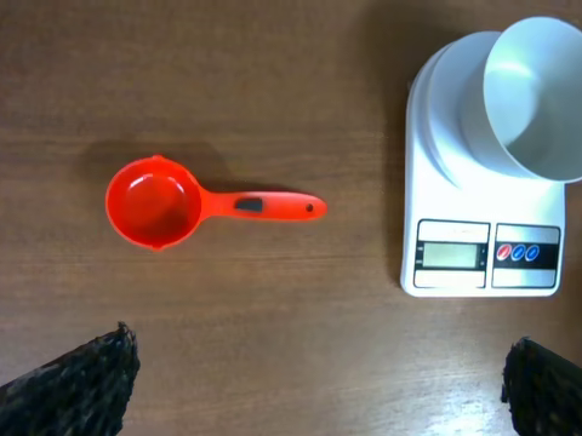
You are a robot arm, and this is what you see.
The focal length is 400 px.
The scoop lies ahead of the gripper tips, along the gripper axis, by 182 millimeters.
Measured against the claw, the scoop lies left.
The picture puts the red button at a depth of 334 millimeters.
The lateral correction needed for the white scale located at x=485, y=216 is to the right.
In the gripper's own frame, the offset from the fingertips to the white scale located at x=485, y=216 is 131 millimeters right, 70 millimeters down and 225 millimeters forward.
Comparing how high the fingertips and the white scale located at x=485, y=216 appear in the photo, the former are lower.
